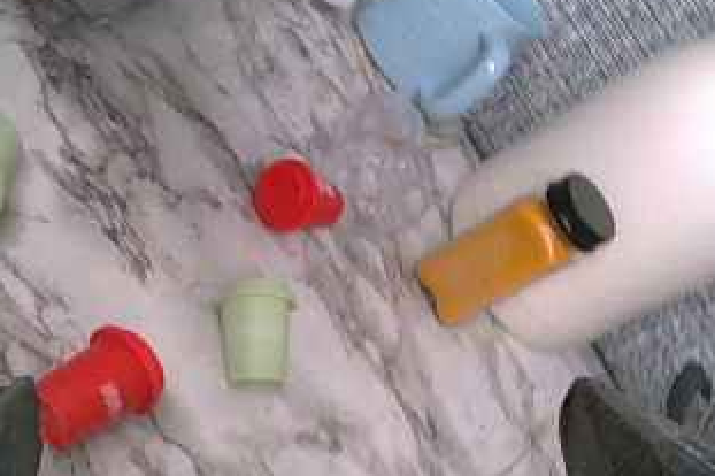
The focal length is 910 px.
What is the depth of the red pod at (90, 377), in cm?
32.3
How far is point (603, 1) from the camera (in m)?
0.629
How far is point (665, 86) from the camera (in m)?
0.484
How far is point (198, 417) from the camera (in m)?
0.380
